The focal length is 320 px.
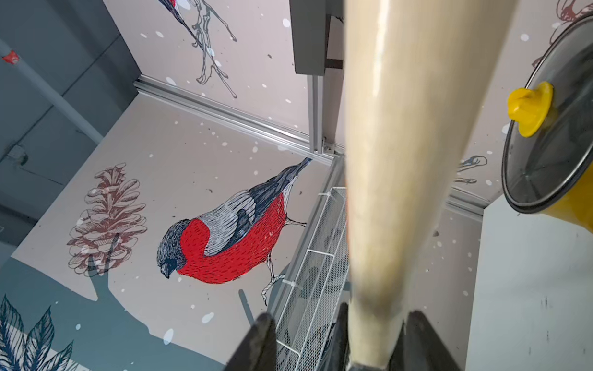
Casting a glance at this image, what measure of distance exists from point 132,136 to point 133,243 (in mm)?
263

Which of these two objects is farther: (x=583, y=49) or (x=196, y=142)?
(x=196, y=142)

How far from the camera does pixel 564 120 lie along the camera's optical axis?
0.229m

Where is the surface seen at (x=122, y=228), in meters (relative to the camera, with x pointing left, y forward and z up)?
(0.385, 0.810, -0.083)

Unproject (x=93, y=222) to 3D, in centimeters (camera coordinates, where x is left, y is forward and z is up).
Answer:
(45.2, 81.9, -7.1)

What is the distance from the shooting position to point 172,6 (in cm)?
65.1

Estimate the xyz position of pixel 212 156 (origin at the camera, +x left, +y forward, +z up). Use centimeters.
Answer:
(20.7, 85.8, 7.5)

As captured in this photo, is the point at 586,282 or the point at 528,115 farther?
the point at 586,282

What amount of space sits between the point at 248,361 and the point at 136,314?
29.85 inches

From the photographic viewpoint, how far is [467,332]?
0.664 meters

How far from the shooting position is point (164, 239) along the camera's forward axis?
793 mm

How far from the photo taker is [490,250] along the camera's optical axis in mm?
603

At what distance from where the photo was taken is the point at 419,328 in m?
0.081

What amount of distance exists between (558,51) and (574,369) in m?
0.306

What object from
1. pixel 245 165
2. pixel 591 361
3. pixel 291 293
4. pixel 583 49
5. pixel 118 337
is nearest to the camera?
pixel 583 49

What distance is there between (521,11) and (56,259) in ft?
3.195

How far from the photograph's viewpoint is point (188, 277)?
0.760 m

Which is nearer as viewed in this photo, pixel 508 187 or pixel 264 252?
pixel 508 187

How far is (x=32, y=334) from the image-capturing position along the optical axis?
0.748 metres

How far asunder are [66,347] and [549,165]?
86.4 centimetres

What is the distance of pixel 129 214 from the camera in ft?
2.690

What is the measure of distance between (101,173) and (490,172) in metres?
0.906

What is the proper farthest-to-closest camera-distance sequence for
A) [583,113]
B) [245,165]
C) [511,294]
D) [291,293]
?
[245,165] → [291,293] → [511,294] → [583,113]
